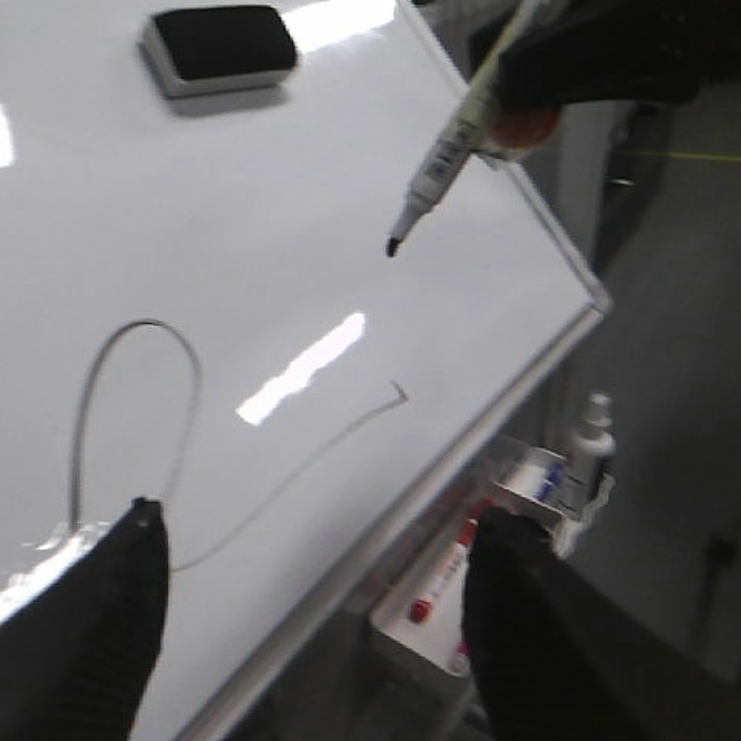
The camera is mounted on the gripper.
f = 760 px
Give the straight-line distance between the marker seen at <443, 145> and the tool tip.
203 millimeters
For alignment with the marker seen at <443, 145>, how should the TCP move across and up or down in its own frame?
49 millimeters to the right / 40 millimeters up
